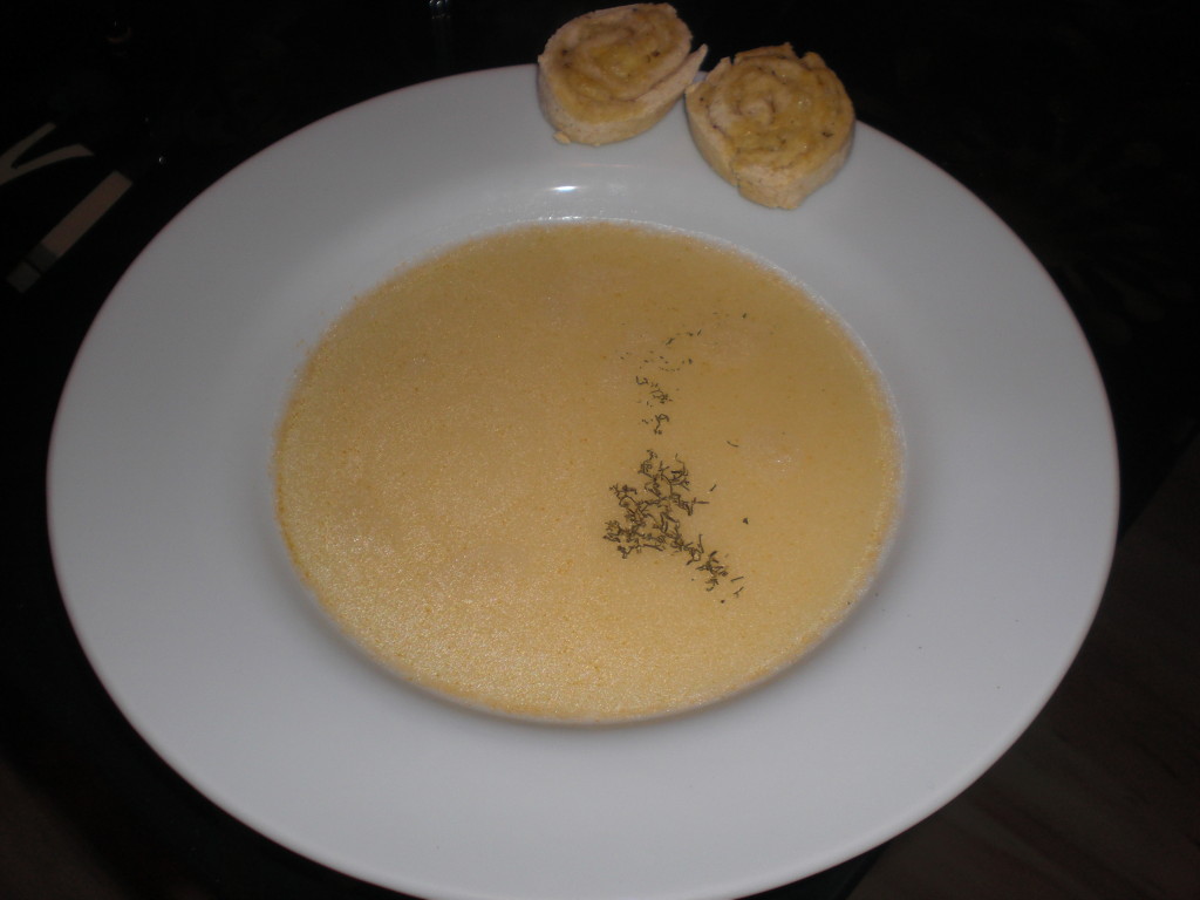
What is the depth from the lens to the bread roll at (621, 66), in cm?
41.0
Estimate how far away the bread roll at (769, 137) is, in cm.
39.7
